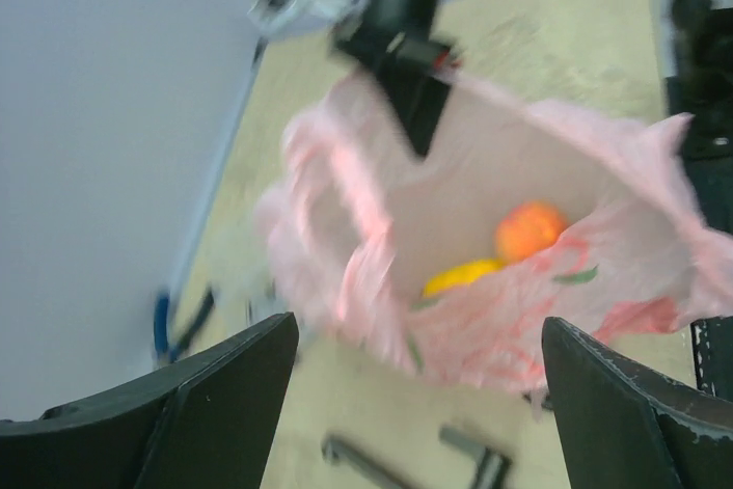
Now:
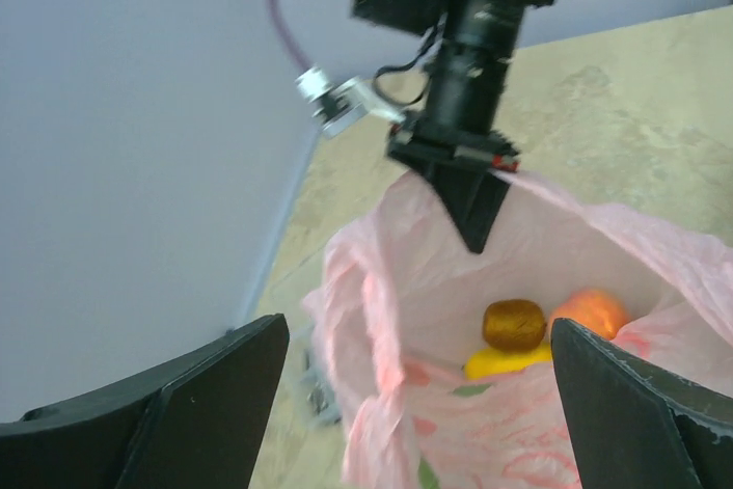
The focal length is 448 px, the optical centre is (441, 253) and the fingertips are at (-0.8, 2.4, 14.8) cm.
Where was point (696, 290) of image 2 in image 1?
[620, 157]
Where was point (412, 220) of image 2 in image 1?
[359, 122]
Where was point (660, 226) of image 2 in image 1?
[589, 115]
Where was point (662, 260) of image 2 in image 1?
[592, 135]
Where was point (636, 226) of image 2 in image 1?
[569, 114]
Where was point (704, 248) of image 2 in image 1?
[626, 126]
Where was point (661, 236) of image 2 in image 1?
[590, 120]
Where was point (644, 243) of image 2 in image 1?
[576, 123]
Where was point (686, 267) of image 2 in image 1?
[612, 141]
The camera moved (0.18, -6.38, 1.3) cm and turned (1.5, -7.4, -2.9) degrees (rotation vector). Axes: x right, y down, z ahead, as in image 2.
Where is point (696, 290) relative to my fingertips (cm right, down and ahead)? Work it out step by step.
In image 1: (620, 157)
Lens distortion: small
Corrected for the turn = (620, 157) rotated by (-1.5, 7.4, 2.9) degrees = (695, 175)
Disparity in y = 175 - 290 = -115 px
Pixels from centre = 175 - 253 = -78 px
Depth = (focal length * move down - pixels from centre * move ahead) / disparity = (448 * (-6.38) - (-78) * 1.3) / (-115) = (-2858.24 - (-101.4)) / (-115) = -2756.84 / (-115) = 24.0 cm
Right of the camera = (x - centre x) * depth / focal length = (696 - 441) * 24.0 / 448 = 13.7 cm
Down from the camera = (y - centre y) * depth / focal length = (290 - 253) * 24.0 / 448 = 2.0 cm
From the fingertips = (right, down, depth) - fingertips = (13.7, 2.0, 24.0) - (-0.8, 2.4, 14.8) = (14.5, -0.4, 9.2) cm
Is that point where the fingertips would close? no
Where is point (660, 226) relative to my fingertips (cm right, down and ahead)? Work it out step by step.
In image 1: (589, 115)
Lens distortion: small
Corrected for the turn = (589, 115) rotated by (-1.5, 7.4, 2.9) degrees = (662, 130)
Disparity in y = 130 - 226 = -96 px
Pixels from centre = 130 - 253 = -123 px
Depth = (focal length * move down - pixels from centre * move ahead) / disparity = (448 * (-6.38) - (-123) * 1.3) / (-96) = (-2858.24 - (-159.9)) / (-96) = -2698.34 / (-96) = 28.1 cm
Right of the camera ≈ 13.9 cm
Down from the camera ≈ -1.7 cm
From the fingertips = (right, down, depth) - fingertips = (13.9, -1.7, 28.1) - (-0.8, 2.4, 14.8) = (14.7, -4.1, 13.3) cm
Is that point where the fingertips would close? no
